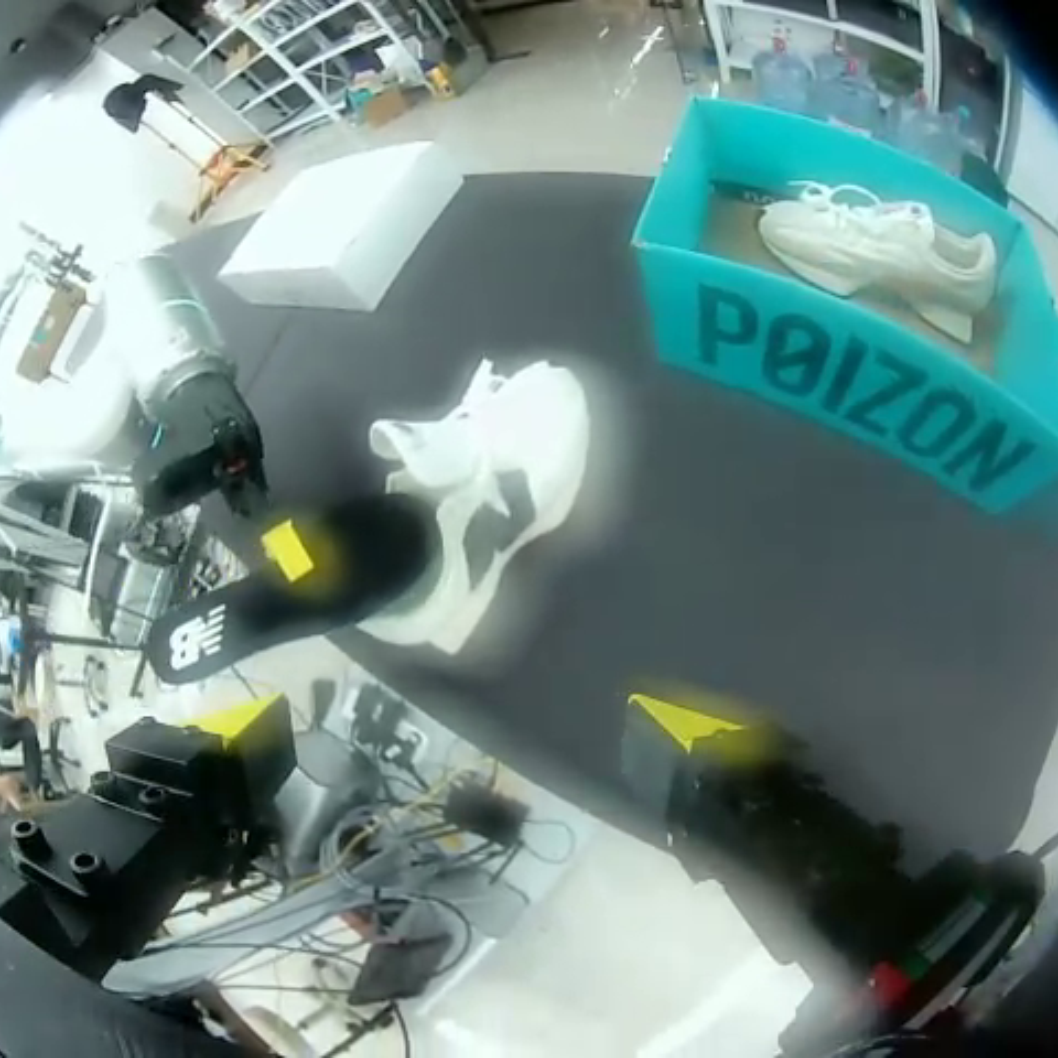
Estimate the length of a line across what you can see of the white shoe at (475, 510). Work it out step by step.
Actual size ≈ 24.6 cm
Edges: (468, 639), (484, 361)
Size in pixels = √((484 - 468)² + (639 - 361)²) = 278 px
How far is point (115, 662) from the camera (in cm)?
211.4
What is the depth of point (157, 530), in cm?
191.1
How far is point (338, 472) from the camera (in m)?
0.548
